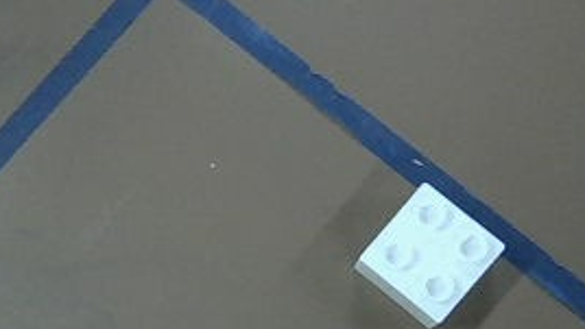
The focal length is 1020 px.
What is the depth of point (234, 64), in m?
0.34
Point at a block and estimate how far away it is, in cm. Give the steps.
Pixel: (431, 253)
Edges: (395, 296), (465, 213)
Apparent size = sqrt((465 - 395)^2 + (296 - 213)^2) = 109 px
Actual size: about 3.4 cm
Distance = focal length * actual size / apparent size = 1020 * 3.4 / 109 = 31.8 cm
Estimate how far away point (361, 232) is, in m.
0.34
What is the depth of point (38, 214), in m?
0.34
